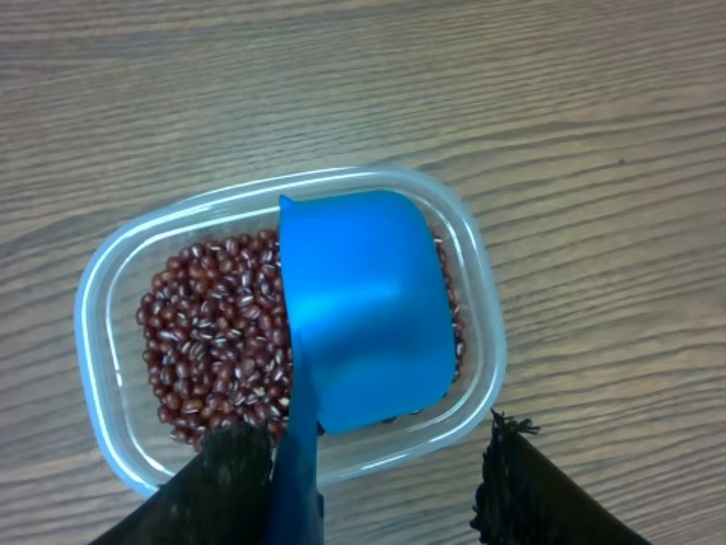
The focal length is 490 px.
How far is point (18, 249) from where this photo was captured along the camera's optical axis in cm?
25.6

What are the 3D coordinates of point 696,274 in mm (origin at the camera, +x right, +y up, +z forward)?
(192, -1, 273)

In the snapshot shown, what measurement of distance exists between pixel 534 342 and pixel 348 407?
0.147 m

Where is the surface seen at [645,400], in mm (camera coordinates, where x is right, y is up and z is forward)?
(157, -71, 266)

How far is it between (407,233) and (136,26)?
0.703ft

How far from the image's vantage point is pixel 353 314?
14.5cm

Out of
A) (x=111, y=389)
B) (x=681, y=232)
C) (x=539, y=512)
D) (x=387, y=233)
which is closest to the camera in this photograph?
(x=539, y=512)

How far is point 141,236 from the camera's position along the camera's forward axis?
0.621 feet

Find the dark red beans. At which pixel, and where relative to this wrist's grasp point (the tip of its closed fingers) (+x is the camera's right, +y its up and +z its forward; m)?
(214,341), offset (-0.066, 0.006, 0.113)

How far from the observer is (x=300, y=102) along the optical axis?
0.885 feet

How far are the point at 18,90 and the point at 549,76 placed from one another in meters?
0.290

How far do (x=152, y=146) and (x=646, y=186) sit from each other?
0.907 ft

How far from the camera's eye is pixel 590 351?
0.266m

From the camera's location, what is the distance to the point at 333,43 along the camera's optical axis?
10.76 inches

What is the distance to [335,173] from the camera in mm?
196

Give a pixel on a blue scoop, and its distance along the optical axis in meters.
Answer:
(365,309), 0.145 meters

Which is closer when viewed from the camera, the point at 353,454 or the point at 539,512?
the point at 539,512

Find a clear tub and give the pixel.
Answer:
(108, 288)

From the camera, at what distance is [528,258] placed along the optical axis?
0.269 meters

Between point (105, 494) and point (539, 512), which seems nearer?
point (539, 512)
